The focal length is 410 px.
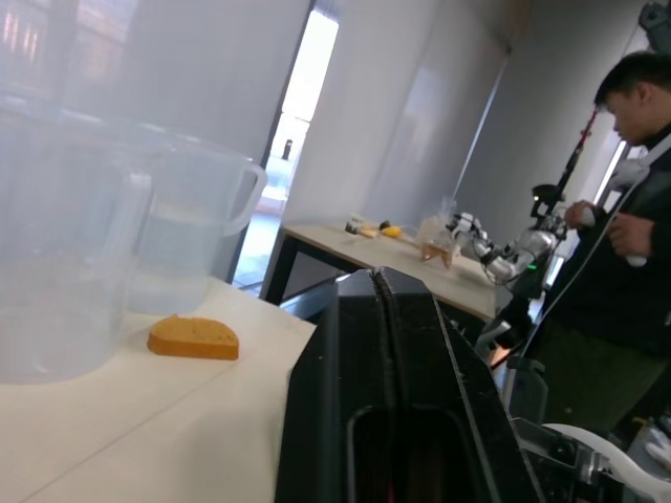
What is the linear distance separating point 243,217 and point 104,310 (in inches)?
11.98

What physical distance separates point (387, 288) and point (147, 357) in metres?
0.509

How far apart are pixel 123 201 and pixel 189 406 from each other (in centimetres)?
22.9

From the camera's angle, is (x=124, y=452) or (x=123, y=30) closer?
(x=124, y=452)

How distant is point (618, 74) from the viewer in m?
1.142

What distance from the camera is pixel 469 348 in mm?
65

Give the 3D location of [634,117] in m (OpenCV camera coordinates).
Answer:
(0.811, -0.360, 1.106)

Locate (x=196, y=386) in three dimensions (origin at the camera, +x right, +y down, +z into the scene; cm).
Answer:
(-16.4, 16.0, 48.6)

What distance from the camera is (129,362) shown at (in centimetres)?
48.7

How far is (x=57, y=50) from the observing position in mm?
702

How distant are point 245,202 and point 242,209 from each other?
1.3cm

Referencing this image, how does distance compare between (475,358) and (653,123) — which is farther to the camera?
(653,123)

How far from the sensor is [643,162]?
1069 mm

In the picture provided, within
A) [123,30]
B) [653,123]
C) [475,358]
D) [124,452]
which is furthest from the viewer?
[653,123]

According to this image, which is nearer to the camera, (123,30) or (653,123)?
(123,30)

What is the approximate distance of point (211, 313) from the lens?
0.673m

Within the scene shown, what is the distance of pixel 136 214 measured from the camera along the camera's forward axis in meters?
0.399

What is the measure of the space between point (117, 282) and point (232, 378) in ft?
0.613

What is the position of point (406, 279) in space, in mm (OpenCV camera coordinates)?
(14, 6, 81)

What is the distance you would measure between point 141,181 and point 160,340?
0.735ft

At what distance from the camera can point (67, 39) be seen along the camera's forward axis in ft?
2.335

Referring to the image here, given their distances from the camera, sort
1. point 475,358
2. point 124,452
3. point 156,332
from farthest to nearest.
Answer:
point 156,332
point 124,452
point 475,358

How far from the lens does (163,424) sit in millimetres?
410
